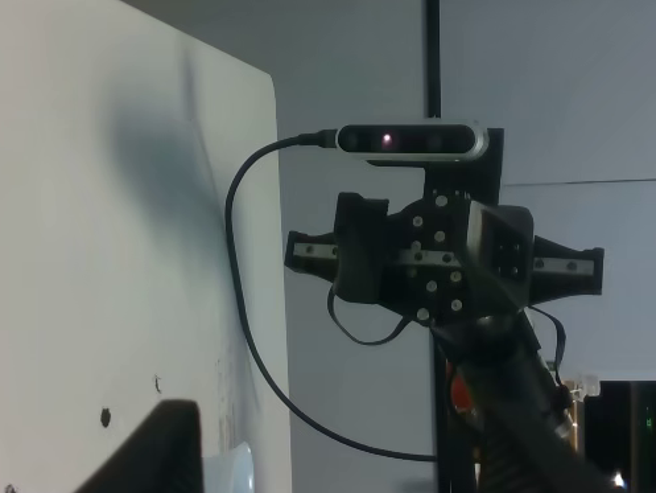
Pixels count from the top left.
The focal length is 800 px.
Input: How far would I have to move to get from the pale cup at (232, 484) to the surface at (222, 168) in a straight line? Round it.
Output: 10 inches
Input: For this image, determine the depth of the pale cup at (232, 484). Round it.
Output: 23 inches
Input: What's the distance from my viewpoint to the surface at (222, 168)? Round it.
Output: 26 inches
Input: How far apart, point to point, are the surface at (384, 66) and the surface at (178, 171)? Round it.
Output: 34 inches
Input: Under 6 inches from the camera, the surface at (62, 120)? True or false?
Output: False
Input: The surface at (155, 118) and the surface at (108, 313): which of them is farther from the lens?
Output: The surface at (155, 118)
